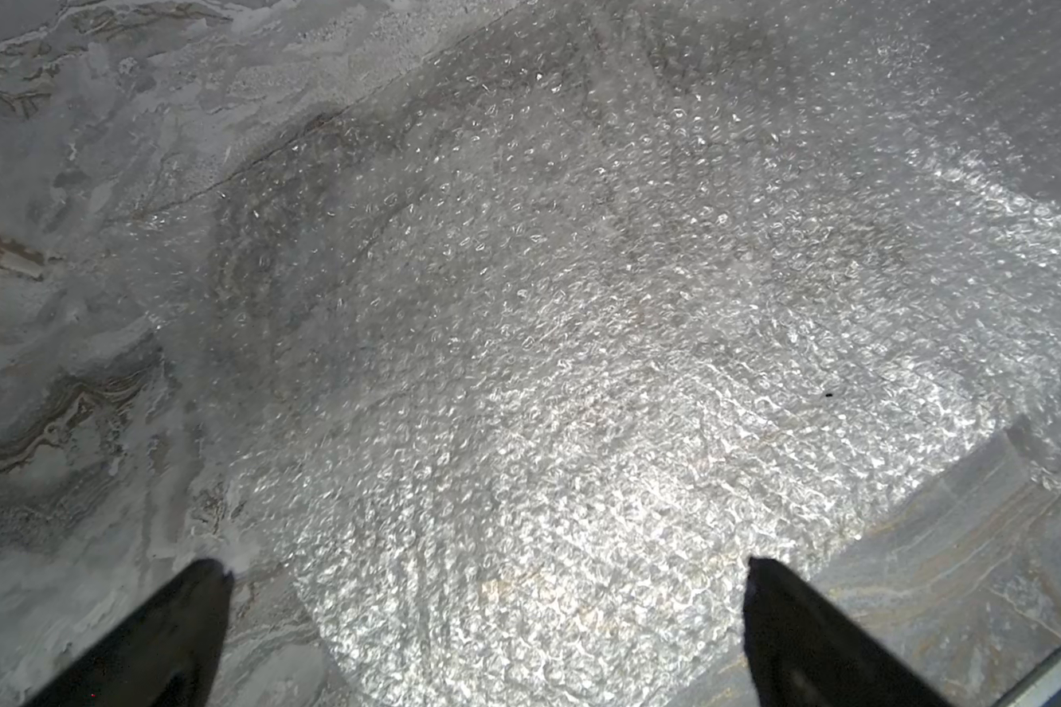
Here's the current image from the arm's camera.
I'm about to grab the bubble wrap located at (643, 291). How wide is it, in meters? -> roughly 0.294m
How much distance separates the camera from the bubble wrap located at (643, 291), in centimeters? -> roughly 27.1cm
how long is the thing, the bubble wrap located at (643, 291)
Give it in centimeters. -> roughly 41.5cm
